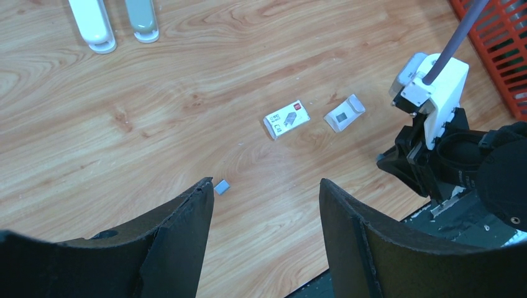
Is the breadth of the small white box @ (x=282, y=120) smaller than 2 centimetres?
no
How long does the small white box @ (x=282, y=120) measure from end to end?
around 6 centimetres
